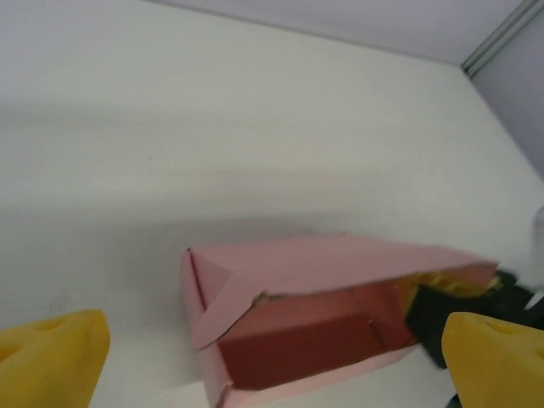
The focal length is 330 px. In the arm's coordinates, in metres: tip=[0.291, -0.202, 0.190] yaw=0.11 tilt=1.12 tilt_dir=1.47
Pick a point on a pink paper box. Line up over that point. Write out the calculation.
Pink paper box: at (295, 316)
Where the gripper would land: (176, 391)
Gap right in the picture ≈ 0.085 m
Gap up in the picture ≈ 0.057 m
Picture right, in the arm's axes = (cos(yaw), sin(yaw)) = (cos(0.11), sin(0.11)) = (0.994, 0.110)
Picture up, in the arm's axes = (-sin(yaw), cos(yaw)) = (-0.110, 0.994)
Move = gap right × picture right + gap up × picture up = 0.085 × (0.994, 0.110) + 0.057 × (-0.110, 0.994) = (0.078, 0.066) m
Goal = tip + move = (0.291, -0.202) + (0.078, 0.066) = (0.369, -0.136) m
Length of the move = √(0.078² + 0.066²) = 0.102 m
Already lined up (within 0.02 m)? 0.102 ≥ 0.02, so no
